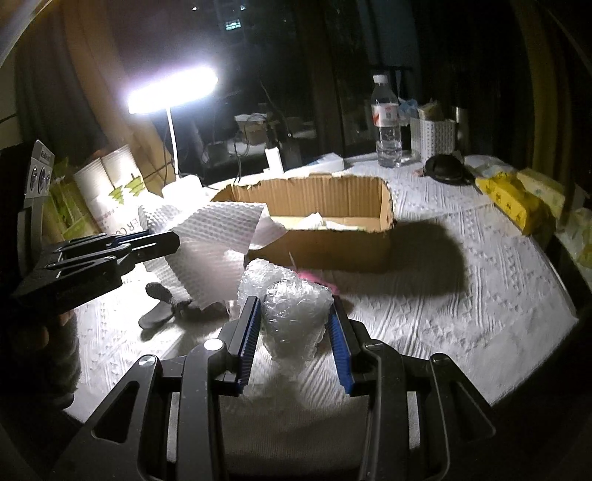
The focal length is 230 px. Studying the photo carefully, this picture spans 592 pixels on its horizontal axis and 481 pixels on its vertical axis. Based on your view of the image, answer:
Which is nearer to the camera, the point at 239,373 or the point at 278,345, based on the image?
the point at 239,373

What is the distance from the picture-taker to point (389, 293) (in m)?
0.229

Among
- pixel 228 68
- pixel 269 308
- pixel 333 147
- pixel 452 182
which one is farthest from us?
pixel 333 147

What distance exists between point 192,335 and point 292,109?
0.579 meters

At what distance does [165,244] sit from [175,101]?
30.3cm

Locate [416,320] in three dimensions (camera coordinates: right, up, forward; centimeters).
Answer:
(12.4, -7.9, 19.5)

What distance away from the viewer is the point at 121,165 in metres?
0.351

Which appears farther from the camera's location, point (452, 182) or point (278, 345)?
point (452, 182)

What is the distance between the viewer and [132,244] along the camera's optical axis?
141mm

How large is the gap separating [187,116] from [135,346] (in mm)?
493

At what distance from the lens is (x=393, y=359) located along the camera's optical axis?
66 mm

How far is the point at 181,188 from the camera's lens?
446 mm

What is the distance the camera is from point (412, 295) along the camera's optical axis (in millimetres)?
220

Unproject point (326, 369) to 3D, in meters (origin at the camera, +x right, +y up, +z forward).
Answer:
(0.031, -0.113, 0.179)

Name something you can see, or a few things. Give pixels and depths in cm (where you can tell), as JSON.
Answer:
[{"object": "cloth", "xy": [215, 241], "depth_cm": 16.6}, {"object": "counter", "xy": [463, 296], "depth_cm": 19.7}, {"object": "bubble wrap", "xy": [296, 315], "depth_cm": 10.8}, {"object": "yellow packs", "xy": [514, 200]}]

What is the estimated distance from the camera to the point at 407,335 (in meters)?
0.184

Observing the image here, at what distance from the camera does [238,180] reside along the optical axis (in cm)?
55.8

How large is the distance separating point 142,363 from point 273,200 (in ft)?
1.102
